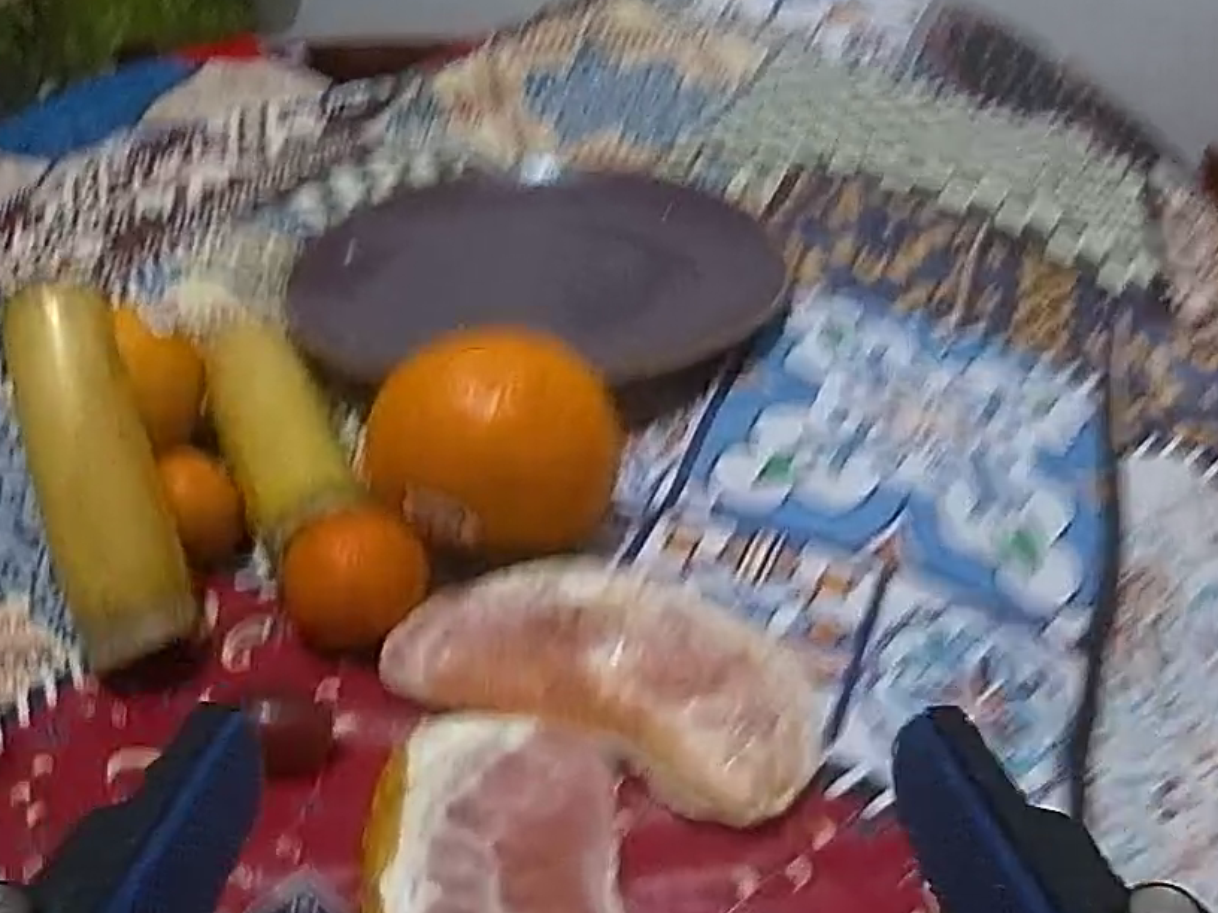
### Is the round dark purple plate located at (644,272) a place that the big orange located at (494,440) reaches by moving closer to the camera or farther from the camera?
Farther.

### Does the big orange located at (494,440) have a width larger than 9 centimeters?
No.

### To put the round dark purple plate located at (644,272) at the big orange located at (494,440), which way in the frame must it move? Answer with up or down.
Down.

